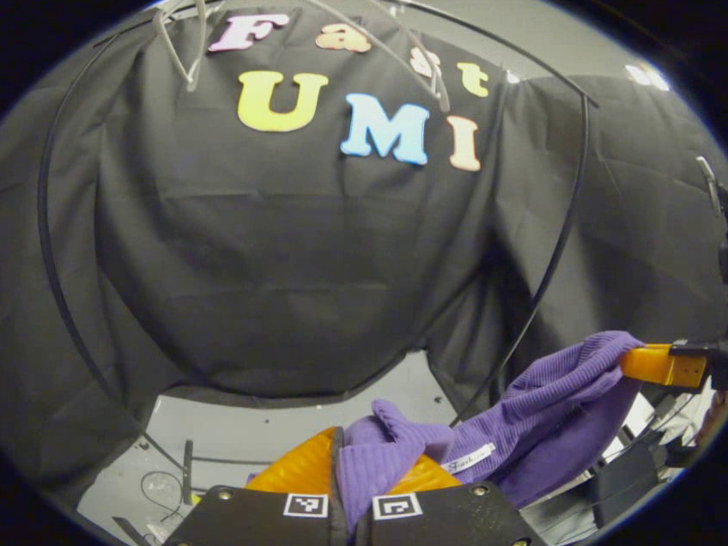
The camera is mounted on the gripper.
(1) Report the depth value at the spot at pixel <462, 288>.
Solution: roughly 1409 millimeters
(2) How far off is the spot at pixel <241, 367> from whoever took this picture?
Solution: roughly 1014 millimeters
(3) distance camera the spot at pixel <540, 257>
Solution: roughly 1001 millimeters
(4) I need to know: is the spot at pixel <268, 344> nearer the camera than the spot at pixel <469, 379> is?
Solution: yes
(5) In this picture, how far from the camera is the spot at pixel <168, 233>?
Solution: roughly 767 millimeters
(6) For this image, determine the depth of the spot at pixel <336, 163>.
Solution: roughly 949 millimeters
(7) Not the pixel distance, the real one: how far is the spot at pixel <469, 379> from the spot at pixel <268, 344>?
Solution: roughly 1088 millimeters
